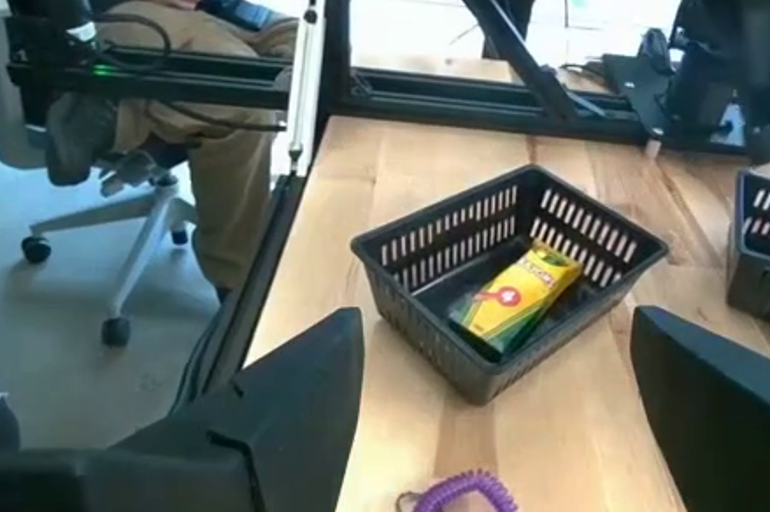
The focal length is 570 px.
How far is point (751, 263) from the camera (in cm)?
35.1
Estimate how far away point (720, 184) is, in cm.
51.8
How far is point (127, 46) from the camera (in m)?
0.547
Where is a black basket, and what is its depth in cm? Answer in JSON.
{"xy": [446, 248], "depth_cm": 36.1}
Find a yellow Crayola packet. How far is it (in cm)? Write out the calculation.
Location: (500, 311)
Edge pixels: (498, 275), (539, 318)
Size in pixels = sqrt((539 - 498)^2 + (318 - 275)^2) = 59 px
True size: about 3.6 cm
Distance from the camera = focal length * true size / size in pixels = 570 * 3.6 / 59 = 34.8 cm
